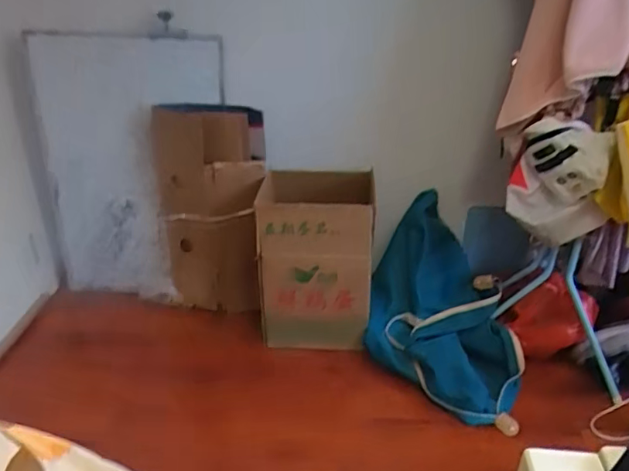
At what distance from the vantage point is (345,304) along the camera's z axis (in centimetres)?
149.9

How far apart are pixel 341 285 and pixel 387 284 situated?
0.674 ft

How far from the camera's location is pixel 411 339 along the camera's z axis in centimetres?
147.6

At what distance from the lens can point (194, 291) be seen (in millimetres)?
1788

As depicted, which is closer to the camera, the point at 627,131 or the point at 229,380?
the point at 627,131

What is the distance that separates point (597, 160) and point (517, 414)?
2.169ft

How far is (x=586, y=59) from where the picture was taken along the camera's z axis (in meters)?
1.130

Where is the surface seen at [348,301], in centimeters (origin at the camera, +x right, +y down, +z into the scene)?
(9.6, 18.6, 149.4)

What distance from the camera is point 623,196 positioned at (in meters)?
1.269

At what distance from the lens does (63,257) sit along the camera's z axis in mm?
2027

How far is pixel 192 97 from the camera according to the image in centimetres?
217.3

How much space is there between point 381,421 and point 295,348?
354 mm

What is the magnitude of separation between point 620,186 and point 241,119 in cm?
99.4

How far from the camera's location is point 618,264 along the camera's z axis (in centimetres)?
151.1

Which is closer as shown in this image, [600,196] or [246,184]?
[600,196]

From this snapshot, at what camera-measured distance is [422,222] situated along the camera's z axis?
1.551 m

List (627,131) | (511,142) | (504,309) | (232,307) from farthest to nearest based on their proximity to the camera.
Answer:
(232,307)
(504,309)
(511,142)
(627,131)

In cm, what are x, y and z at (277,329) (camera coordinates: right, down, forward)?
(-11.2, 28.1, 158.7)

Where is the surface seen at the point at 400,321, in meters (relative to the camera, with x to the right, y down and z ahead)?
(0.247, 0.248, 1.526)

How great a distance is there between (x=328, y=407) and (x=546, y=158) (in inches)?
33.03

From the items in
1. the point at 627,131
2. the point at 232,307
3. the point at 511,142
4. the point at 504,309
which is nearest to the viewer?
the point at 627,131

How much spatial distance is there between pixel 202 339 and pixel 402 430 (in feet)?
2.080
